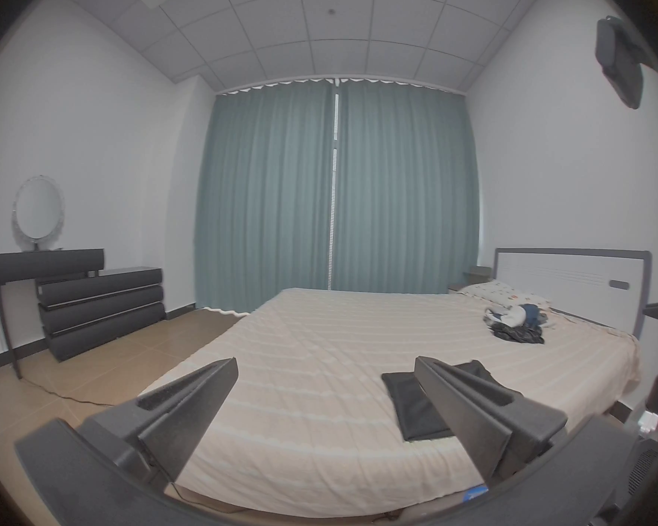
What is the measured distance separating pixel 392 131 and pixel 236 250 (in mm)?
2175

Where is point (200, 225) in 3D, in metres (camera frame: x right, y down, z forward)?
(-1.516, -0.451, 2.013)

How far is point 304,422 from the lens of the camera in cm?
31.1

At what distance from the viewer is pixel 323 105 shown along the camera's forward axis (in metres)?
1.854

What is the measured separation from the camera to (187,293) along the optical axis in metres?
1.922

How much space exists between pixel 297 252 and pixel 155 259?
1516mm

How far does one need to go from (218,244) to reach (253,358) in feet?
6.173

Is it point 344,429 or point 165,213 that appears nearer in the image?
point 344,429

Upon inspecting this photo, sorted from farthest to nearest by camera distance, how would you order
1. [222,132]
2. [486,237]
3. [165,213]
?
[222,132] → [486,237] → [165,213]

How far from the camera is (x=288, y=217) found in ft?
6.437

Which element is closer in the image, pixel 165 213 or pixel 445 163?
pixel 165 213

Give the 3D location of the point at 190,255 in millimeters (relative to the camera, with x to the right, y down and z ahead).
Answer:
(-1615, -100, 1963)

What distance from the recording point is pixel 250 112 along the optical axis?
74.74 inches

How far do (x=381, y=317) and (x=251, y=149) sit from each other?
7.140 feet

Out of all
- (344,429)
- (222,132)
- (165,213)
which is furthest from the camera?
(222,132)

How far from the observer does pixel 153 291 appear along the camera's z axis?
1466mm

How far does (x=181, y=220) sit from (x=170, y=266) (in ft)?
1.725

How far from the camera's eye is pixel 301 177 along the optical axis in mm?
1929

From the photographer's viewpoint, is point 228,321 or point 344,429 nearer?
point 344,429

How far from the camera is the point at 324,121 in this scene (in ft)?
6.130

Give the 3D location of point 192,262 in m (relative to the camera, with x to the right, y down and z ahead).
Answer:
(-1.611, -0.008, 1.994)

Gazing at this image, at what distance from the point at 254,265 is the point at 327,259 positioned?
79.1 cm

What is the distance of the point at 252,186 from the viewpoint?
1.959m
